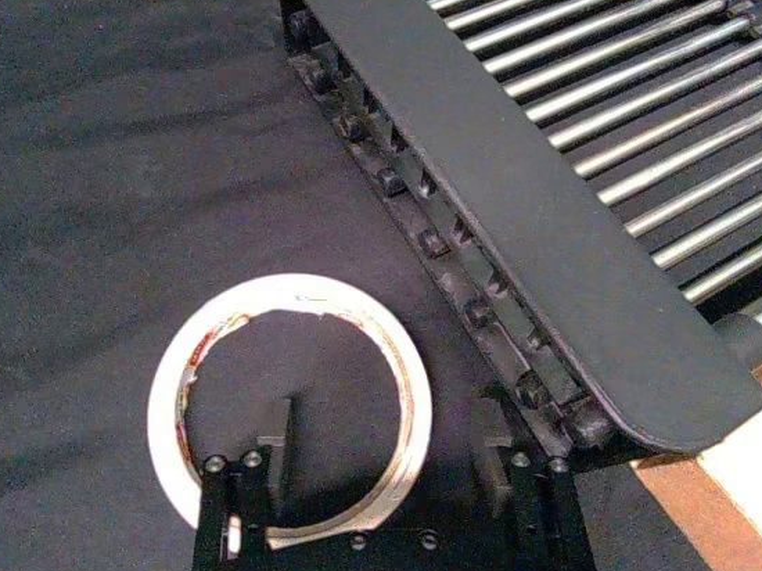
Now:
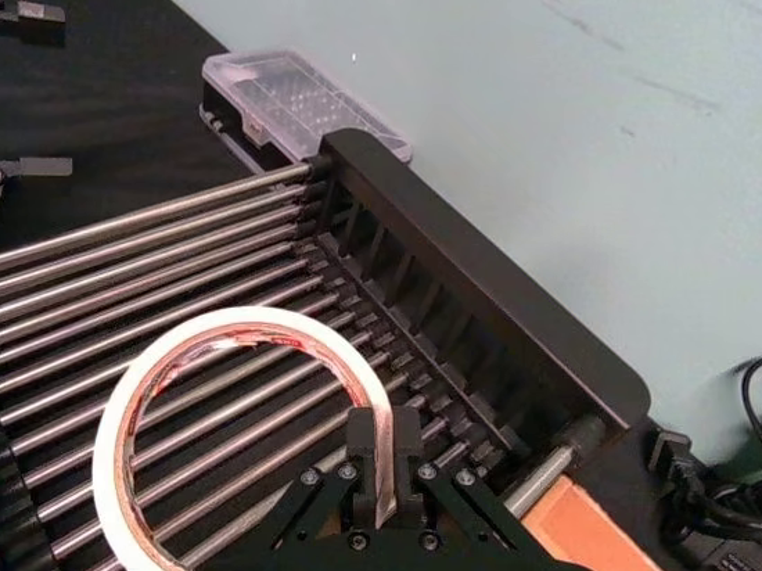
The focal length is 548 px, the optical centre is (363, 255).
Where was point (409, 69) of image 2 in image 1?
out of view
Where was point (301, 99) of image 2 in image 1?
out of view
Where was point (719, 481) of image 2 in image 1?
out of view
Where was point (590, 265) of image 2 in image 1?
out of view
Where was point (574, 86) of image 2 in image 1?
out of view
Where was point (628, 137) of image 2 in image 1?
out of view
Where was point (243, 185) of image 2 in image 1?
out of view
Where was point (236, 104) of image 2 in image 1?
out of view
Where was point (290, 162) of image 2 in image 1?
out of view
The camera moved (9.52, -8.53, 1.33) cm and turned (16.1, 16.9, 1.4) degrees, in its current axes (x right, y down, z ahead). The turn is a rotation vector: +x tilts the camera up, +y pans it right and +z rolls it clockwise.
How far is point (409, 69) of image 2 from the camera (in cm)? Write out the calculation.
In image 1: out of view, so can't triangulate
Estimated depth ≈ 38.0 cm
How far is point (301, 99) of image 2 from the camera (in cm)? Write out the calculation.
In image 1: out of view, so can't triangulate
Estimated depth ≈ 40.6 cm
